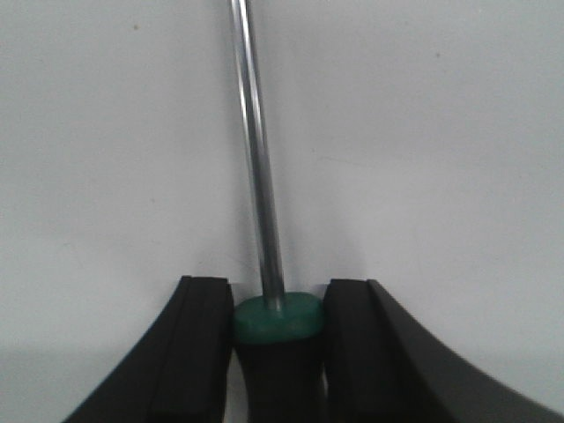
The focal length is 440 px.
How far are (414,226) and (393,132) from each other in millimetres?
26

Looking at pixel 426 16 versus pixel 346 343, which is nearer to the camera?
pixel 346 343

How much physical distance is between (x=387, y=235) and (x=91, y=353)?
0.085m

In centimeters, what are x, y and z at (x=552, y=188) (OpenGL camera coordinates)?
(7.3, 0.2, -11.8)

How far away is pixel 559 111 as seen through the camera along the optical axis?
0.149m

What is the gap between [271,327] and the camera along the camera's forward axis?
0.102m

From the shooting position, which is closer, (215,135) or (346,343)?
(346,343)

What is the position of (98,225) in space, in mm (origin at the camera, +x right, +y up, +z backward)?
(-49, -8, -117)

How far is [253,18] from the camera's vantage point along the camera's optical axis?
0.112 m

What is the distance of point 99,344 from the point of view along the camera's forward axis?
0.117 m

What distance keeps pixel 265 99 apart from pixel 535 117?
72 millimetres

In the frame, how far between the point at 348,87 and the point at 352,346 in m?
0.065

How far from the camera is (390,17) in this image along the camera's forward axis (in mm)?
113

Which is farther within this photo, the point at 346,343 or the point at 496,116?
the point at 496,116

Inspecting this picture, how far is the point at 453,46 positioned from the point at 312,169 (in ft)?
0.159

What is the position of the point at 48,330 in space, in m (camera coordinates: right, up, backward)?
(-0.062, -0.036, -0.118)

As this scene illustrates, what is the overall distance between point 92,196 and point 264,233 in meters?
0.047

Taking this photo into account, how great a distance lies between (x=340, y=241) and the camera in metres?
0.118

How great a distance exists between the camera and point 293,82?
0.114m

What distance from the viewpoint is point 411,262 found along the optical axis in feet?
0.387

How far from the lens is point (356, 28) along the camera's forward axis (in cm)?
11.4
